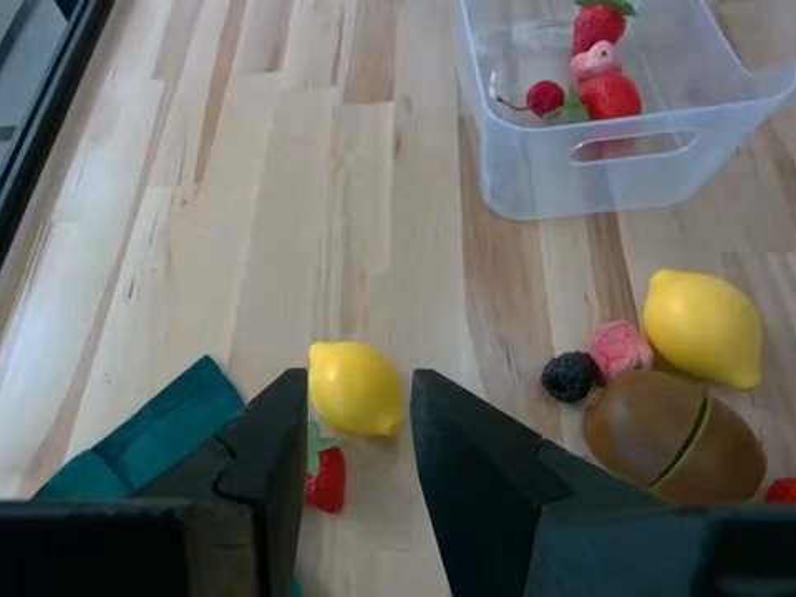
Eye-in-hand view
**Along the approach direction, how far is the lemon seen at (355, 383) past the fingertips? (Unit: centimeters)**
13.5 centimeters.

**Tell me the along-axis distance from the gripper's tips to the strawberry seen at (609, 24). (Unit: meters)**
0.292 meters.

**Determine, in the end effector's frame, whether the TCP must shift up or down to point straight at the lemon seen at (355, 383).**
Down.

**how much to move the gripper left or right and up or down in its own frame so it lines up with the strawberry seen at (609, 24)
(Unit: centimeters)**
Right: 17.7 centimeters; up: 10.8 centimeters.

